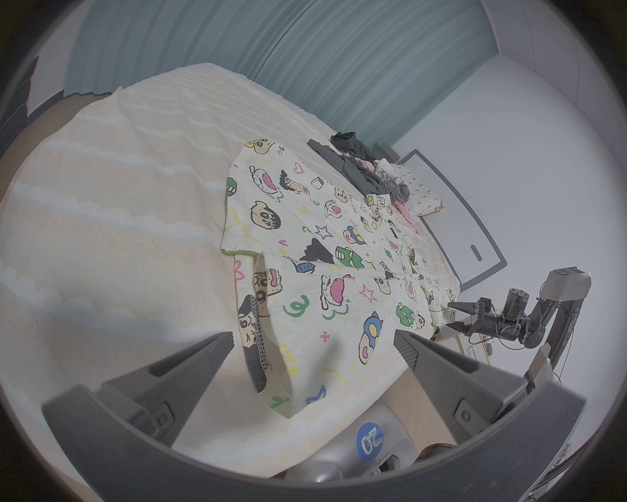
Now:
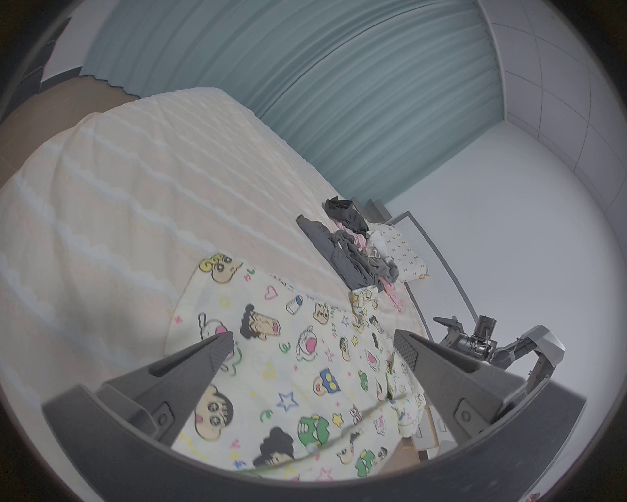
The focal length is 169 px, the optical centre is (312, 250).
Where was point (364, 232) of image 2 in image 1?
[372, 161]
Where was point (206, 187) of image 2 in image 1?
[234, 116]
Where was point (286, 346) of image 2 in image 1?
[316, 202]
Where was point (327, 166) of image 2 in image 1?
[327, 115]
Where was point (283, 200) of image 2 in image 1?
[293, 130]
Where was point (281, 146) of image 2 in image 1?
[279, 99]
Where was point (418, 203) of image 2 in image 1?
[425, 140]
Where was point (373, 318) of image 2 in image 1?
[390, 221]
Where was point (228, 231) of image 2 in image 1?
[258, 137]
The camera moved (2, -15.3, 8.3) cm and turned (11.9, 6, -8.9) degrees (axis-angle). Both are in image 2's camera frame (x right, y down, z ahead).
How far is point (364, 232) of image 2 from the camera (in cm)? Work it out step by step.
In image 1: (372, 161)
Lens distortion: too large to triangulate
Depth ≈ 79.5 cm
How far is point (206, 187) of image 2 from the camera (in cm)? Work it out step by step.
In image 1: (234, 116)
Lens distortion: too large to triangulate
Depth ≈ 25.6 cm
